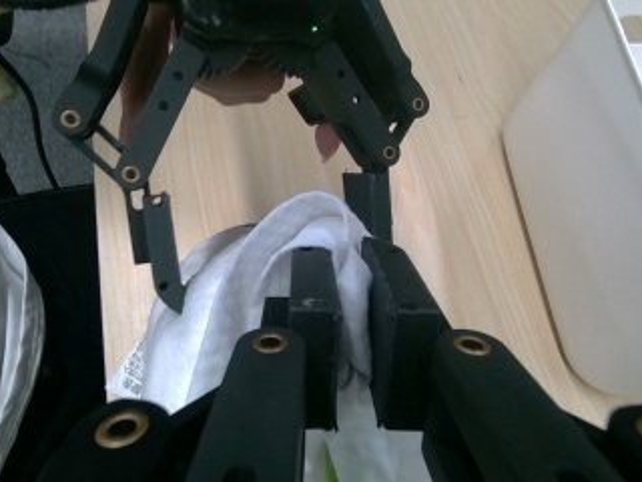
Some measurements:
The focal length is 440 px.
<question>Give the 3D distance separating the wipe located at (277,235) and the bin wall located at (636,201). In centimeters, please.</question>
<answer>23.3 centimeters.</answer>
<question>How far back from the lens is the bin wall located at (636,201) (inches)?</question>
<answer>10.0 inches.</answer>
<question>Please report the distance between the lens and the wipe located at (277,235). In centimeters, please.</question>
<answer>12.4 centimeters.</answer>
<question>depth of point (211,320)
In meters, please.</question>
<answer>0.114 meters.</answer>
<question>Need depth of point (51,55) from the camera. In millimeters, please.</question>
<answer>1191 millimeters.</answer>
